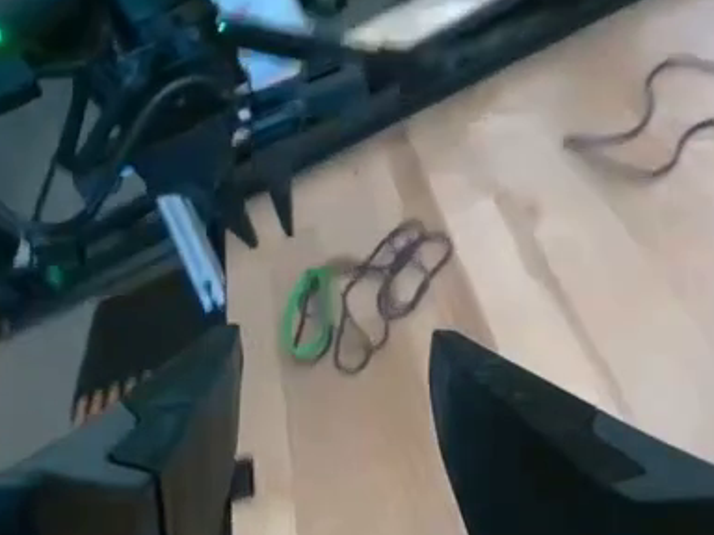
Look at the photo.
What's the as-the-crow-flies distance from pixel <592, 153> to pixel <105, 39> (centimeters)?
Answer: Looks like 31.0 cm.
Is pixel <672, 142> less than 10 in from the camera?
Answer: no
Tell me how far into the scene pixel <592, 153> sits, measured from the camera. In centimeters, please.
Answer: 41.3 cm.
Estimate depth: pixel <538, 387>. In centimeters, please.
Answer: I'd estimate 8.6 cm.
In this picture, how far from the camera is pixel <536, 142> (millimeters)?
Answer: It's about 440 mm away.
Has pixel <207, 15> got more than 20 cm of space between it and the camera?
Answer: yes
